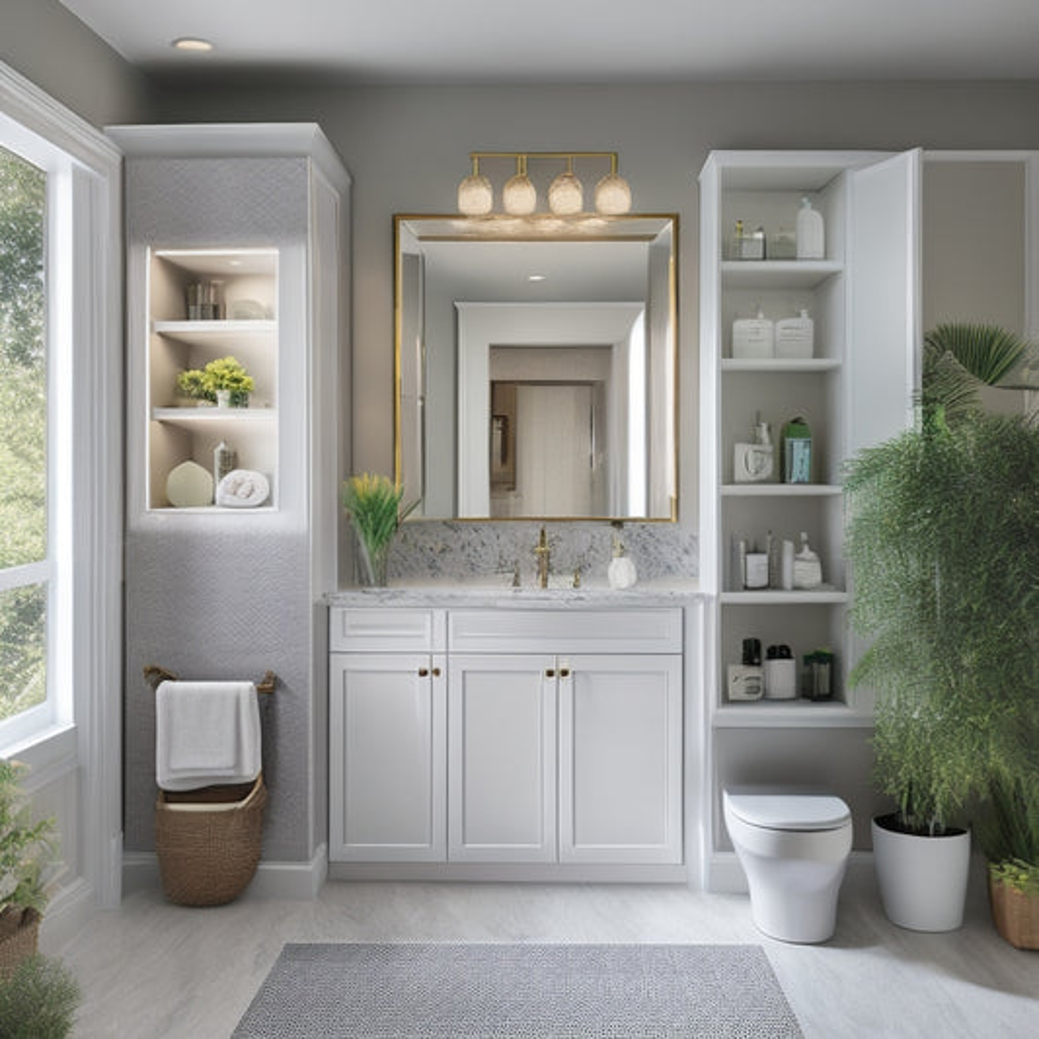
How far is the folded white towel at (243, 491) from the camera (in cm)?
341.0
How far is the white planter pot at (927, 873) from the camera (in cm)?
310.9
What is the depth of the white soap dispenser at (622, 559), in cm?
361.1
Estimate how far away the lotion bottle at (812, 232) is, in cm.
352.9
